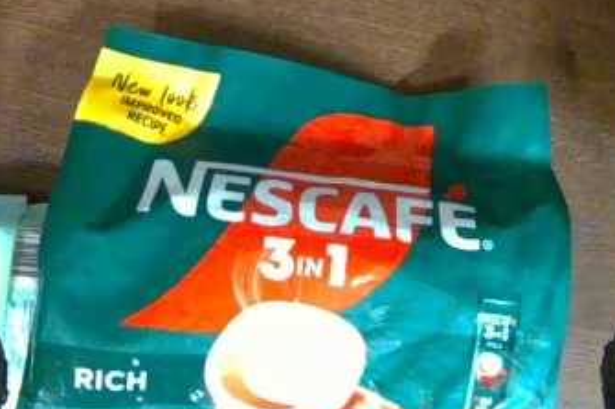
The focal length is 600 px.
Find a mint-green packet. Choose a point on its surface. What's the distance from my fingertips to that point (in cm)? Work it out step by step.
Where the fingertips would meet: at (311, 353), depth ≈ 9.5 cm
Mint-green packet: at (305, 252), depth ≈ 21.3 cm
Forward = object depth - fingertip depth = 21.3 - 9.5 = 11.8 cm
Right of the fingertips ≈ -0.3 cm
Down from the fingertips ≈ 0.5 cm
Distance = √(forward² + right² + down²) = √(11.8² + (-0.3)² + 0.5²) = 11.8 cm
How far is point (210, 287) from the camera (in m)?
0.211
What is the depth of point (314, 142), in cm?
25.3
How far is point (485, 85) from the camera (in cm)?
26.0
